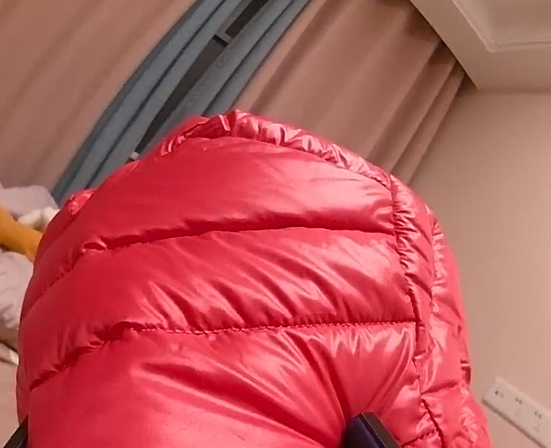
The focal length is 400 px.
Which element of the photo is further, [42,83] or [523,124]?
[523,124]

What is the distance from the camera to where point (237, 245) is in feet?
0.359

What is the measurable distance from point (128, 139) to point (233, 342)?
135.3cm

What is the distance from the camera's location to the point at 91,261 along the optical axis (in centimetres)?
10.5

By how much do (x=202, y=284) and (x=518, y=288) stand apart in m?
1.393

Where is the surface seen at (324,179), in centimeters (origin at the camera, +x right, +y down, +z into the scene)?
(1.6, -1.5, 13.1)

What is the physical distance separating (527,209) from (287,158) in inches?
60.54

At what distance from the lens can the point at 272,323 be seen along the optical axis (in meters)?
0.101

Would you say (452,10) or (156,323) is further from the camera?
(452,10)

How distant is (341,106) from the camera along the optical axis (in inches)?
65.19

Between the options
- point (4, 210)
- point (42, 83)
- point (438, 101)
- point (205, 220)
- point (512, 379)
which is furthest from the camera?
point (438, 101)

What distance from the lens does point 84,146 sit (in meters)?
1.267

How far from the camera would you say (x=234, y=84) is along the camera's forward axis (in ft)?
4.686

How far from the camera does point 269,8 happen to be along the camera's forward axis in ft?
4.791

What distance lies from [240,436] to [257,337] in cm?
2.5

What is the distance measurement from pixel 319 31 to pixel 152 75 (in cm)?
71.6

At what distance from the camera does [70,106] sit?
1.230 m

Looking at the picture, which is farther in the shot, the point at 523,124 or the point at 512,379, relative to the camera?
the point at 523,124

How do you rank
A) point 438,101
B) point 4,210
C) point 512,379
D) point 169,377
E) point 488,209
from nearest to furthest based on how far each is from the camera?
point 169,377, point 4,210, point 512,379, point 488,209, point 438,101

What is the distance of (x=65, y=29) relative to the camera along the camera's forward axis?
3.875ft

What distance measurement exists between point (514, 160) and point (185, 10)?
141.6 cm

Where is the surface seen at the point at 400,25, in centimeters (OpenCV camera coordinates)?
(63.5, -98.3, 174.3)

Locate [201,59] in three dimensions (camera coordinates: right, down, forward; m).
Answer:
(-0.252, -0.631, 1.424)
